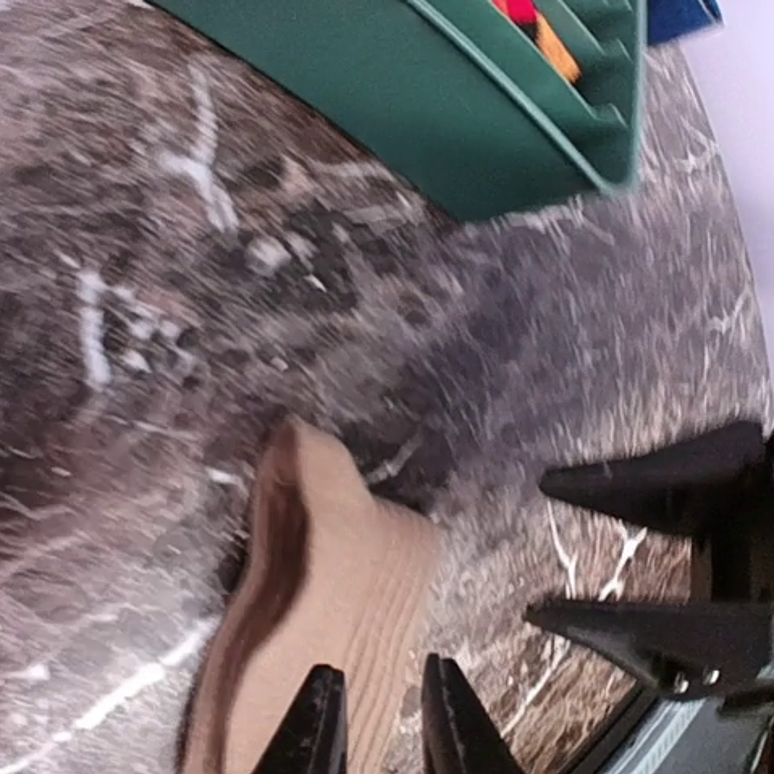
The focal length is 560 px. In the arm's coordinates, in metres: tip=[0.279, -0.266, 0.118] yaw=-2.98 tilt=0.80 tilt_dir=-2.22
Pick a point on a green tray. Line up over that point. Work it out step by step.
Green tray: pixel (435, 84)
Spot straight below the gripper: (198, 575)
Error right in the image ≈ 0.054 m
Error up in the image ≈ 0.166 m
Image right, in the arm's axes = (cos(yaw), sin(yaw)) = (cos(-2.98), sin(-2.98)) = (-0.987, -0.161)
Image up, in the arm's axes = (-sin(yaw), cos(yaw)) = (0.161, -0.987)
Move = error right × image right + error up × image up = 0.054 × (-0.987, -0.161) + 0.166 × (0.161, -0.987) = (-0.027, -0.173) m
New position = tip + move = (0.279, -0.266) + (-0.027, -0.173) = (0.252, -0.439) m
Distance to move = √((-0.027)² + (-0.173)²) = 0.175 m
Lined up already (within 0.02 m)? 0.175 ≥ 0.02, so no
